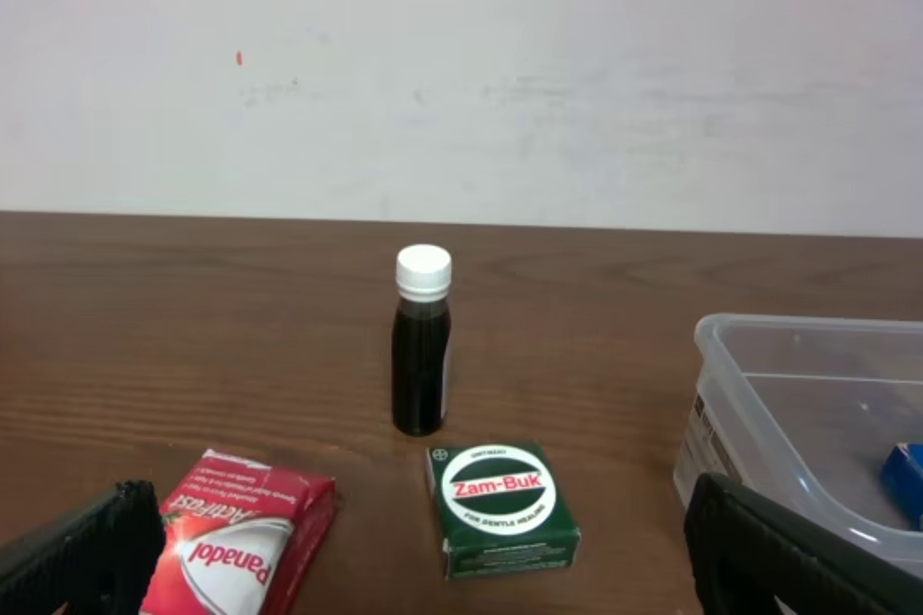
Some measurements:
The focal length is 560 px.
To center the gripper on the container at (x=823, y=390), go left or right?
right
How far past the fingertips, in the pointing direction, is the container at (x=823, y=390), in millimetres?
about 168 mm
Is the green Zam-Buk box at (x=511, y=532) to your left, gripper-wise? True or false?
false
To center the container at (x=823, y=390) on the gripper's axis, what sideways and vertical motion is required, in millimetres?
right 215 mm; down 91 mm
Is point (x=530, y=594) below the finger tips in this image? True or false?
true
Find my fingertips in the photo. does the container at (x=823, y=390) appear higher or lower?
higher
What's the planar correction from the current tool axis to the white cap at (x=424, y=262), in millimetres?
right 8 mm; down 34 mm
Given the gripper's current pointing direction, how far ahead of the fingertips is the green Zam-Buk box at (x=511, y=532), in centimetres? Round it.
about 11 cm
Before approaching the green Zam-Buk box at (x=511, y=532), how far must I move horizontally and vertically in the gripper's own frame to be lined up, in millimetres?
right 48 mm; down 134 mm
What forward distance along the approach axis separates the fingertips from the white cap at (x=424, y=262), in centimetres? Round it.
about 20 cm
